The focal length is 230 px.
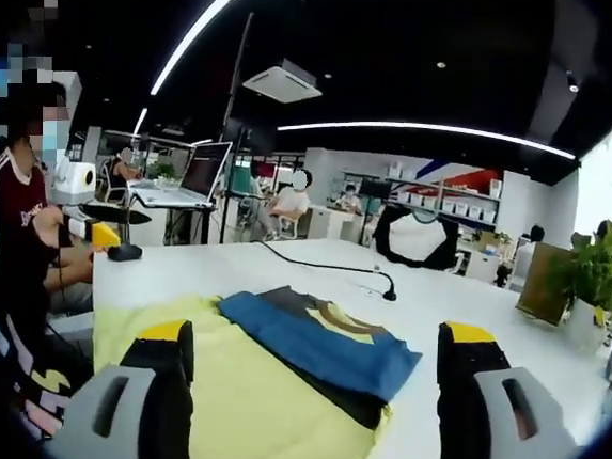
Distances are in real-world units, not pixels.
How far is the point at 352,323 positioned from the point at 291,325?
0.118 meters

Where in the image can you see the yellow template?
(242, 406)

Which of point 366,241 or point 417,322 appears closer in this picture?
point 417,322

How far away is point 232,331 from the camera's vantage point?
301 mm

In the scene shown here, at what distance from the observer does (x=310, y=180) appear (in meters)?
2.781

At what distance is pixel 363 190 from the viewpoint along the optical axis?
13.349 ft

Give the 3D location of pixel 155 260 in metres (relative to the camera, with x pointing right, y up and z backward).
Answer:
(-0.376, -0.081, -0.467)

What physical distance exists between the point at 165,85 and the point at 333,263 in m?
4.795

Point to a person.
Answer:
[26, 236]

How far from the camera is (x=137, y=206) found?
5.477 feet

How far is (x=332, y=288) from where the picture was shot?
1.824 feet

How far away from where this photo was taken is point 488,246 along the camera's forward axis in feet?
7.023

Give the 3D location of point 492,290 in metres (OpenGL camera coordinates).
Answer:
(0.792, -0.273, -0.688)

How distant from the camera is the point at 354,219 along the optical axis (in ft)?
13.900

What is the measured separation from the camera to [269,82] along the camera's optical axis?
2823mm

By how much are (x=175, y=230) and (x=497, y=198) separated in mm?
5803

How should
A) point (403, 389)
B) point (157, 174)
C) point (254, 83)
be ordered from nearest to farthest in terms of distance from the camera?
point (403, 389)
point (157, 174)
point (254, 83)

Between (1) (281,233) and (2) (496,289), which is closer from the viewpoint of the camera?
(2) (496,289)

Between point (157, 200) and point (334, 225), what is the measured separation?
10.812ft
